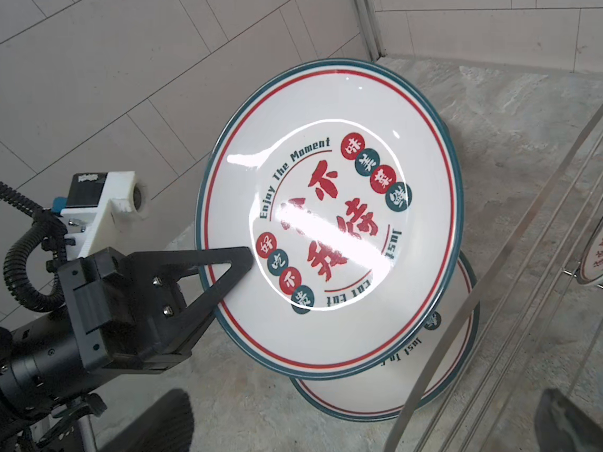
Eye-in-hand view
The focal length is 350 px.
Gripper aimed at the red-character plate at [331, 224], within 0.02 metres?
No

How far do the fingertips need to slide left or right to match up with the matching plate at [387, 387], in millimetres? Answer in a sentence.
To line the gripper up with the matching plate at [387, 387], it needs to move 31 millimetres right.

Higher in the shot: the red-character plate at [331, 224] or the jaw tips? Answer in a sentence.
In the shot, the red-character plate at [331, 224] appears higher than the jaw tips.

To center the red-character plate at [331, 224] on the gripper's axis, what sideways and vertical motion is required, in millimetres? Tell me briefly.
The gripper should go 13 millimetres left and 35 millimetres down.

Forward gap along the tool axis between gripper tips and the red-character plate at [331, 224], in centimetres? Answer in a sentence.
Along the gripper's pointing direction, the red-character plate at [331, 224] lies ahead of the fingertips by 15.8 centimetres.

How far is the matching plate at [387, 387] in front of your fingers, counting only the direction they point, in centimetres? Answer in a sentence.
Projected onto the approach axis, the distance from the fingertips to the matching plate at [387, 387] comes to 14.8 centimetres.

